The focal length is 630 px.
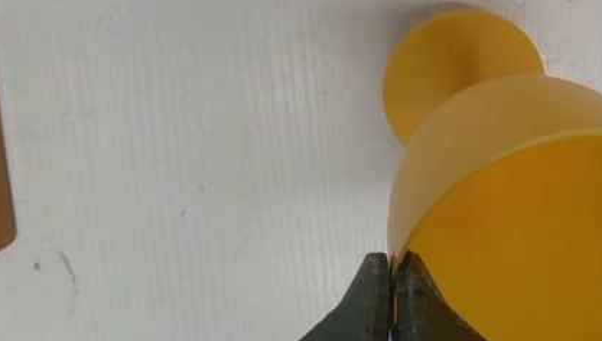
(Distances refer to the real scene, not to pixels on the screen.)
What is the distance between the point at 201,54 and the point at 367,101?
3.29 inches

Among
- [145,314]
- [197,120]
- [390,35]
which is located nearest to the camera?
[390,35]

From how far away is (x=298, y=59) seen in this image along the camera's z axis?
12.15 inches

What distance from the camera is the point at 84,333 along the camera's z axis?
0.36 metres

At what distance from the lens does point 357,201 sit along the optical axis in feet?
1.06

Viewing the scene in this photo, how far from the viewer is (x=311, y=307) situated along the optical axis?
0.34 m

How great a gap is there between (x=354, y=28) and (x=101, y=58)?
0.12 metres

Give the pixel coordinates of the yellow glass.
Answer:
(573, 247)

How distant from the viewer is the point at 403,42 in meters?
0.29

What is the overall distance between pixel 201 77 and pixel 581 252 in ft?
0.68

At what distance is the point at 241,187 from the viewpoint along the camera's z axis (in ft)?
1.08

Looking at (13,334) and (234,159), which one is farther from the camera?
(13,334)

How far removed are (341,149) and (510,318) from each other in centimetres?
15.9

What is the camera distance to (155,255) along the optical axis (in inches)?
13.59

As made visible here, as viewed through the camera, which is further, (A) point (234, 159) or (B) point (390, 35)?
(A) point (234, 159)

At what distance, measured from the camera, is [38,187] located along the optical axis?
0.34 metres

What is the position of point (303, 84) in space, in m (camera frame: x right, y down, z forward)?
(0.003, -0.042, 0.311)

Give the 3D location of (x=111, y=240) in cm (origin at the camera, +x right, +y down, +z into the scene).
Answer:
(-9.7, 3.7, 34.6)
